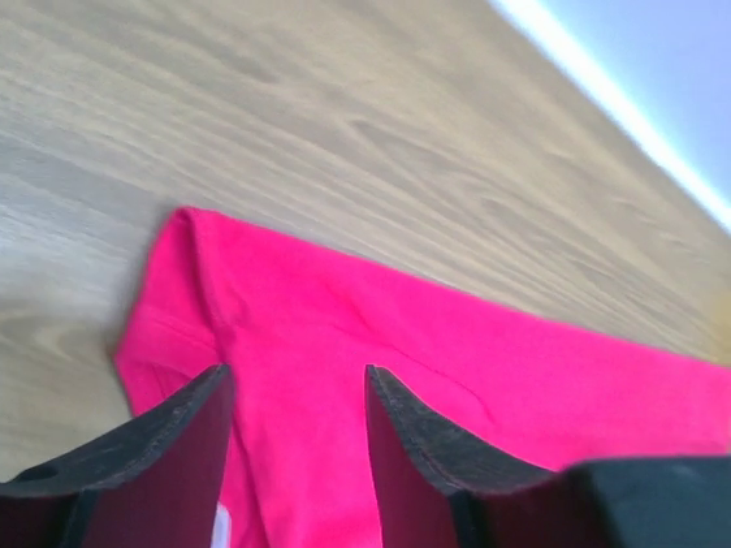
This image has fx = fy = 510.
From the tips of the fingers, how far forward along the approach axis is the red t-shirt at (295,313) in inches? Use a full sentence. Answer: The gripper's remaining advance to be level with the red t-shirt at (295,313) is 3.8 inches.
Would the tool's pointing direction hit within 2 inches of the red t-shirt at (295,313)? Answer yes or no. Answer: No
